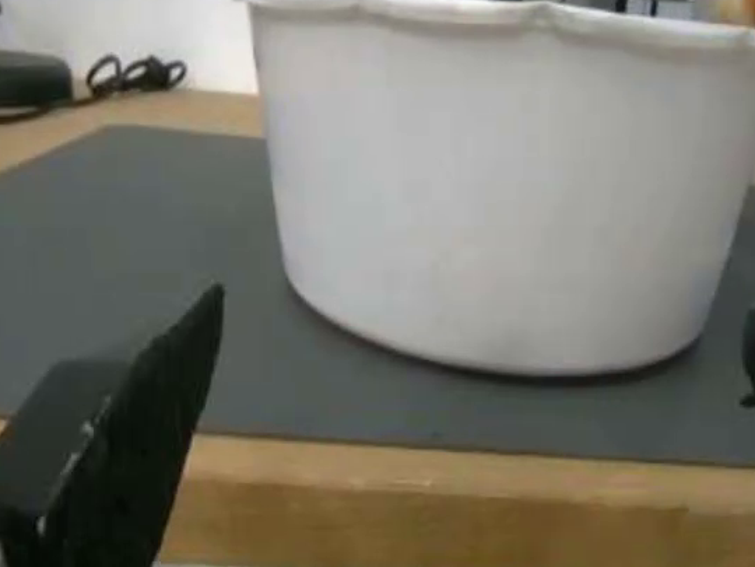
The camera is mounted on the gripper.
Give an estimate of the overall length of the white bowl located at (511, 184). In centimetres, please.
17.7 cm.
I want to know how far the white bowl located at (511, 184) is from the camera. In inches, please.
8.5 in.
